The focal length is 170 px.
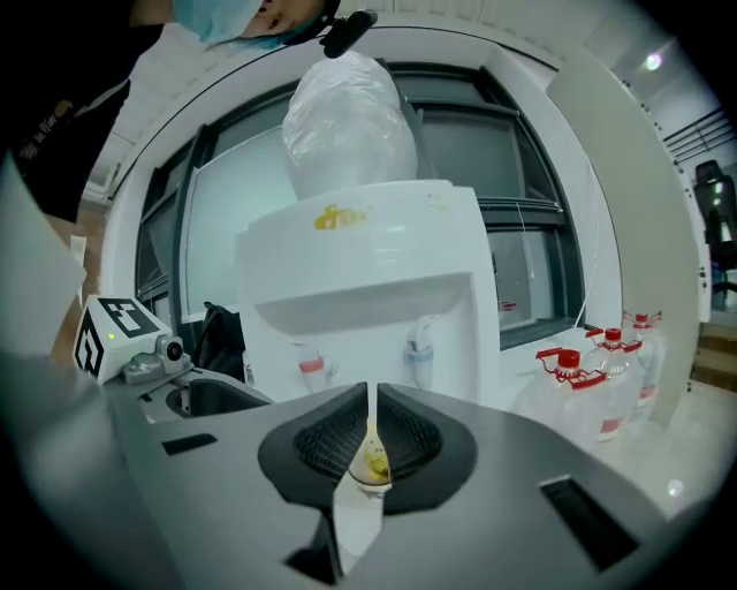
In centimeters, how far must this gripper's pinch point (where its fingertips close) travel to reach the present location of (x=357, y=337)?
9.5

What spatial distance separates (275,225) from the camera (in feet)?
0.616

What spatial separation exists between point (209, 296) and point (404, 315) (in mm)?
1384

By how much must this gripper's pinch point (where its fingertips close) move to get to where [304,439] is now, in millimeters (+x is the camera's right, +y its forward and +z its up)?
(-20, -50, -6)

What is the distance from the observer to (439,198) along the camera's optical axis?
17.5cm

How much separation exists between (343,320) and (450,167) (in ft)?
3.631

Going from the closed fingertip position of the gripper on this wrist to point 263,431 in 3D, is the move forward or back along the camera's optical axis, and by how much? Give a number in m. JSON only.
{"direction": "back", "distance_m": 0.055}

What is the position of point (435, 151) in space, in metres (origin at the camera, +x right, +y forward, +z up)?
(0.388, 0.824, 0.852)

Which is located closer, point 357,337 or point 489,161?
point 357,337

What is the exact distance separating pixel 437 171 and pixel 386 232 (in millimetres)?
982

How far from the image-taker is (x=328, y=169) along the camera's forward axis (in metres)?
0.226

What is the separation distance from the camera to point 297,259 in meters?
0.185

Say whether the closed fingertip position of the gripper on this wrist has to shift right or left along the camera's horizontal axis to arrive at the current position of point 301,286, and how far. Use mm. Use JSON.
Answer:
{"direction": "left", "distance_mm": 70}

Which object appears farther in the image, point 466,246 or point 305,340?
point 305,340

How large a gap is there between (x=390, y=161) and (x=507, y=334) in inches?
35.75

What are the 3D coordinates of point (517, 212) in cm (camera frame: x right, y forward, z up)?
(74.9, 68.0, 41.9)

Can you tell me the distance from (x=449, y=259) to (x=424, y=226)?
0.045m

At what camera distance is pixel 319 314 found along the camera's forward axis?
196 millimetres

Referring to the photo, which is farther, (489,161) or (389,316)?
(489,161)

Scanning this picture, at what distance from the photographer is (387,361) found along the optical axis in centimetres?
20.1

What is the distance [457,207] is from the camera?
173 millimetres

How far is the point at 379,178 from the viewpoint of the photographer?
0.234 meters

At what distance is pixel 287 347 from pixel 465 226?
0.258 metres

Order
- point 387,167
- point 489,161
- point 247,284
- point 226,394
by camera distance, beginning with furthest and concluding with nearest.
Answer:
point 489,161 → point 387,167 → point 247,284 → point 226,394

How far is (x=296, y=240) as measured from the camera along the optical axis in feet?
0.608

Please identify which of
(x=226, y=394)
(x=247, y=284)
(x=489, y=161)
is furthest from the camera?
(x=489, y=161)

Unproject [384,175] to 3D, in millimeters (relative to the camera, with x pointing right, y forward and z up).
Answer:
(20, 233, 181)
